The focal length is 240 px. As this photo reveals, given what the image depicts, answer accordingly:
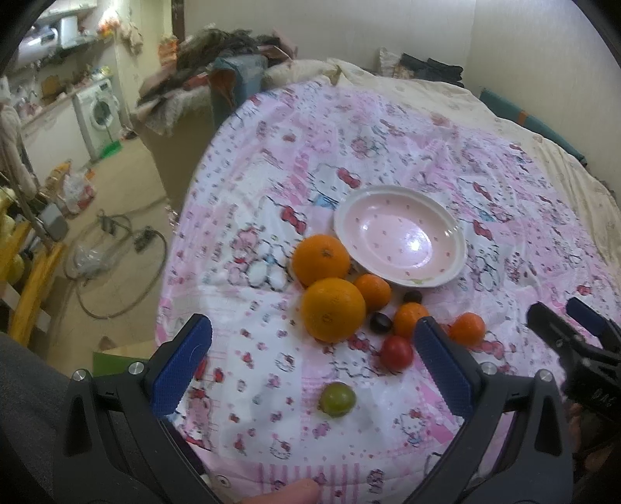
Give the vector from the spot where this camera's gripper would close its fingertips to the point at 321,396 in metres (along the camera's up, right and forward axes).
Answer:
(-0.092, 0.009, 0.047)

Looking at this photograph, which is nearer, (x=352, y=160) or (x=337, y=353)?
(x=337, y=353)

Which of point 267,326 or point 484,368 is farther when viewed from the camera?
point 267,326

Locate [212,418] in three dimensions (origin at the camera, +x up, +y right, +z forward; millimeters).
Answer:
(-147, -86, 156)

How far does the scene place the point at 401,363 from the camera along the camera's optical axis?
196 millimetres

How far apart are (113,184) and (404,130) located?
1.853 m

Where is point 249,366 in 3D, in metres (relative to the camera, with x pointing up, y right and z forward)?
(-0.106, -0.056, 0.190)

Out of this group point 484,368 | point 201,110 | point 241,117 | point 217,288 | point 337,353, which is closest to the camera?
point 484,368

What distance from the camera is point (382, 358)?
0.212 meters

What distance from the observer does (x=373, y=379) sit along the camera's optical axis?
7.84 inches

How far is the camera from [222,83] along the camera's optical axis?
1.276 ft

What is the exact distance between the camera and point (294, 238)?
0.990 feet

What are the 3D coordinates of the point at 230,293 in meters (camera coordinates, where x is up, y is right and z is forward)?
(-0.047, -0.087, 0.242)

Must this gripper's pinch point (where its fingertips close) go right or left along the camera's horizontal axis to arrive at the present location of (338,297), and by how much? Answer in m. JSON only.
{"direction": "right", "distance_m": 0.024}

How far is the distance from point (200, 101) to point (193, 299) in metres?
0.636

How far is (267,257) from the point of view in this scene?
0.271 metres

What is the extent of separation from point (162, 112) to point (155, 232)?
59.6 centimetres

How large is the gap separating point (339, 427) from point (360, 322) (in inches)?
3.98

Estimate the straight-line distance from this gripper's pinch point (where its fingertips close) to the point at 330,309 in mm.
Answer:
81

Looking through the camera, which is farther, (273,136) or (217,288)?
(273,136)

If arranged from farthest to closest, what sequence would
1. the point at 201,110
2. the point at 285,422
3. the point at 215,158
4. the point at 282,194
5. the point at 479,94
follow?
1. the point at 479,94
2. the point at 201,110
3. the point at 215,158
4. the point at 282,194
5. the point at 285,422

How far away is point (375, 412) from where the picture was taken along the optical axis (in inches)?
6.80

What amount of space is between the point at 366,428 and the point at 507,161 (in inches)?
34.56

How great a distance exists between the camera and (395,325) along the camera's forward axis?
0.757 feet

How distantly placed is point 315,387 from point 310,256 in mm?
130

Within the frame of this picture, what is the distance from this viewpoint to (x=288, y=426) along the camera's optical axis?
0.524 feet

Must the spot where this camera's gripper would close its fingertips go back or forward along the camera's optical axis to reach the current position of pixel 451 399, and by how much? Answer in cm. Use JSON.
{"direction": "back", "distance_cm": 6.8}
